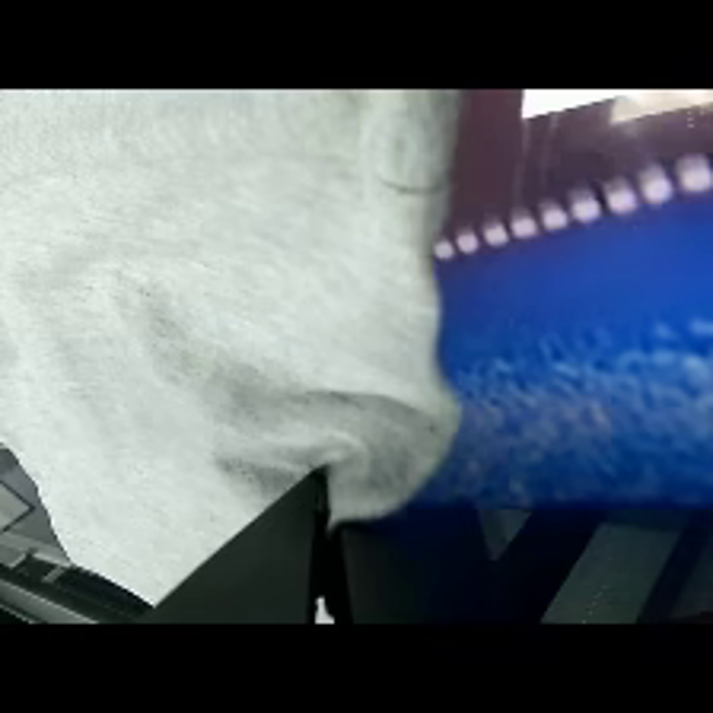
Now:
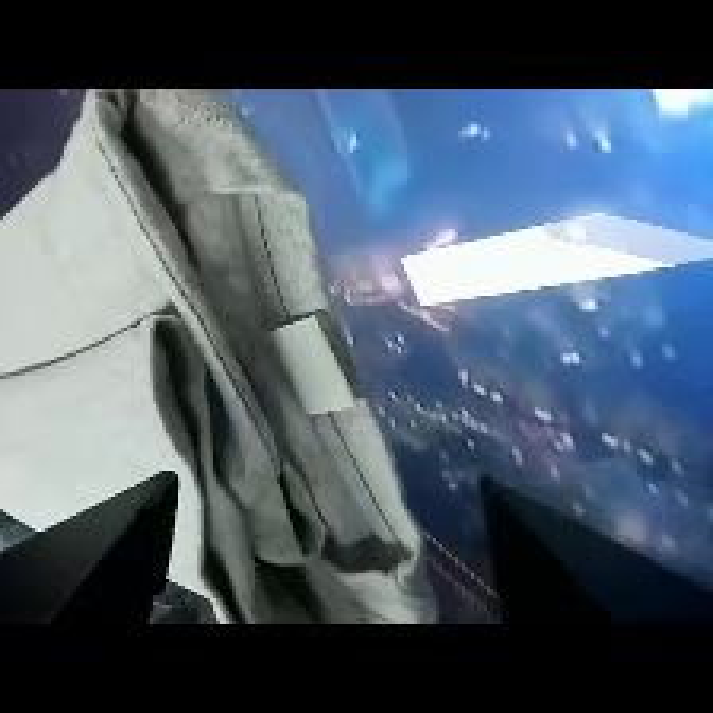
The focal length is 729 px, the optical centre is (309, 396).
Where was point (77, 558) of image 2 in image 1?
on the gripper
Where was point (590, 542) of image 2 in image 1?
on the gripper
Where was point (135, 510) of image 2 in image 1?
on the gripper
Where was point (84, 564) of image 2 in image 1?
on the gripper
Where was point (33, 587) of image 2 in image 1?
on the gripper
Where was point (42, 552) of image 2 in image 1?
on the gripper
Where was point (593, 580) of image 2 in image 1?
on the gripper
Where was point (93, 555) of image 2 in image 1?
on the gripper
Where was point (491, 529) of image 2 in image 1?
on the gripper
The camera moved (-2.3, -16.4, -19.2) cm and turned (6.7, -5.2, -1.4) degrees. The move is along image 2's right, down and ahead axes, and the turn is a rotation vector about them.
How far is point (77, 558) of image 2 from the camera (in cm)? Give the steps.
In image 1: it moves with the camera, so can't triangulate
Depth by eye ≈ 14.6 cm
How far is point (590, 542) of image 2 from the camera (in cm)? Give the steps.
In image 1: it moves with the camera, so can't triangulate
Depth by eye ≈ 15.6 cm
